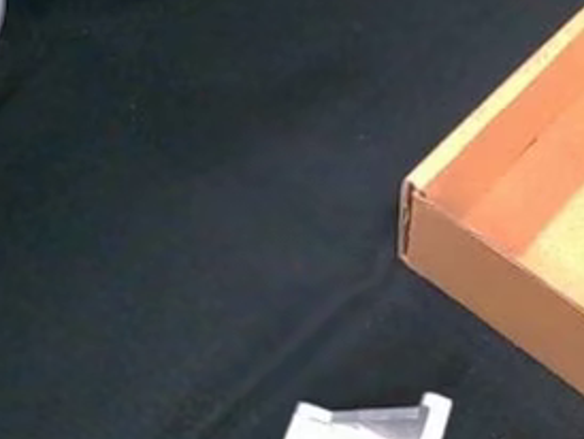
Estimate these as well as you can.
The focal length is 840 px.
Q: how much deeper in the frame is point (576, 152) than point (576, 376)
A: ~4.9cm
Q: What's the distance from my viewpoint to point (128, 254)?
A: ~25.9cm
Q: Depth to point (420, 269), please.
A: ~24.9cm
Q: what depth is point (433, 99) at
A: ~29.0cm
